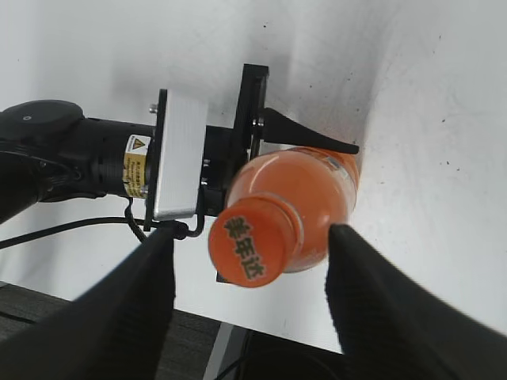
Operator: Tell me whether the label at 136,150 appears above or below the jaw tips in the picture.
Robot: Above.
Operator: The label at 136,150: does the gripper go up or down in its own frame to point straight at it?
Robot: down
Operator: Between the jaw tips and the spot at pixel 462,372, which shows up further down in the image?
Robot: The spot at pixel 462,372.
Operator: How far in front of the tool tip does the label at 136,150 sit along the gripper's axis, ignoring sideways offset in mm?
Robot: 165
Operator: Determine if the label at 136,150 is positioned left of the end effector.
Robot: Yes.
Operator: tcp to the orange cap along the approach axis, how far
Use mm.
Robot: 12
